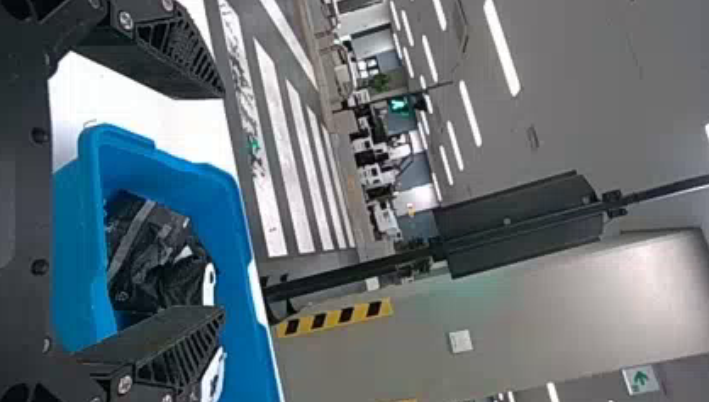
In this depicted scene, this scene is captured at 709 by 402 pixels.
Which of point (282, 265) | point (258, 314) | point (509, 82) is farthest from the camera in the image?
point (509, 82)

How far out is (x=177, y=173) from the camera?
40.6 centimetres

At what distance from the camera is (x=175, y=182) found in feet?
1.406

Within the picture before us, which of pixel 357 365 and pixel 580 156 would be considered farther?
pixel 580 156

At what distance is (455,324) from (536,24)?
9.788ft

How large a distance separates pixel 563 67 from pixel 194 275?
376.2 centimetres

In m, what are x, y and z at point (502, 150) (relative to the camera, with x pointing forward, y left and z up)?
(5.369, -2.180, 0.748)

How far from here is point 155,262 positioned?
0.328 metres

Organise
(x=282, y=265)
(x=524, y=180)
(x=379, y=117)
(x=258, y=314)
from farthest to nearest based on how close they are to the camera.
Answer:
1. (x=379, y=117)
2. (x=524, y=180)
3. (x=282, y=265)
4. (x=258, y=314)

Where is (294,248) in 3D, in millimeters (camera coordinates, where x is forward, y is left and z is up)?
(3291, 536, -424)

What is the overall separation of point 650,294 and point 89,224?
2.726 m

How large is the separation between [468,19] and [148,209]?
230.92 inches

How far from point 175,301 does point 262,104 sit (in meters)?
3.239

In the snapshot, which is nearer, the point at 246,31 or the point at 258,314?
the point at 258,314

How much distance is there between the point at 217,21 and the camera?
277.0cm

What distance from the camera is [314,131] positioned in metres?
5.573

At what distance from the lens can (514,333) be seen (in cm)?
223.3

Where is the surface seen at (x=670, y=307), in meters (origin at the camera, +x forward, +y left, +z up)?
(2.094, -1.836, -0.622)

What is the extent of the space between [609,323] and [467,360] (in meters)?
0.866

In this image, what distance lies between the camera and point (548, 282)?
7.296 ft

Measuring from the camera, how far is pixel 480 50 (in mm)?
5168

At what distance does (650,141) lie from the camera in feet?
7.946
